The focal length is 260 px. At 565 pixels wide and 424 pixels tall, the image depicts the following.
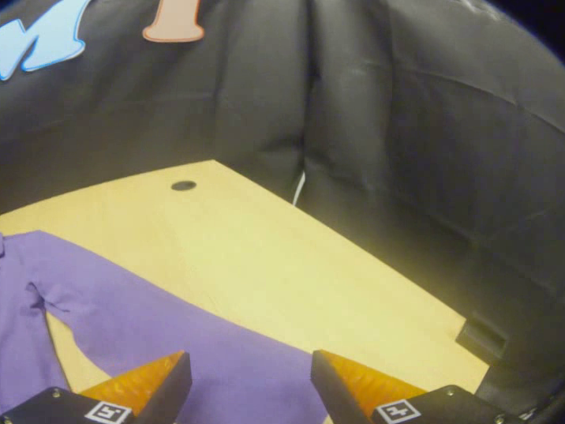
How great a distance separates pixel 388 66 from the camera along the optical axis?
1.514 feet

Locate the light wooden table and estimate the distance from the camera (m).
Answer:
[254,257], 0.307 m

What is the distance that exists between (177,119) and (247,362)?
606 millimetres

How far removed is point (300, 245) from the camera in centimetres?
34.2

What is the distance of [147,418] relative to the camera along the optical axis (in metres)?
0.051

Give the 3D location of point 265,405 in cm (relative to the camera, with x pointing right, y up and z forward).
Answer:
(-0.8, -16.2, 13.7)

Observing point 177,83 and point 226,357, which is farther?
point 177,83

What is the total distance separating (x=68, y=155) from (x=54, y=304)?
1.397 feet

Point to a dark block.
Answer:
[481, 335]

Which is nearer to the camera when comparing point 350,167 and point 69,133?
point 69,133

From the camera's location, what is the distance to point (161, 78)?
0.474m

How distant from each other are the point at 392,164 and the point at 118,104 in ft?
2.088

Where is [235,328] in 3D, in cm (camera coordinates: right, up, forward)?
(-4.1, -11.9, 20.4)

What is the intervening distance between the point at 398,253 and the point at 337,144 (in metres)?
0.337

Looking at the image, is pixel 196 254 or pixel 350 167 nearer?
pixel 196 254

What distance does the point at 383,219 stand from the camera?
0.585 m

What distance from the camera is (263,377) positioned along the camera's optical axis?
0.161 metres

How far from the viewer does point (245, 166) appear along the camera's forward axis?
0.691 metres

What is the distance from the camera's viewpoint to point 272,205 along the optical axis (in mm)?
438
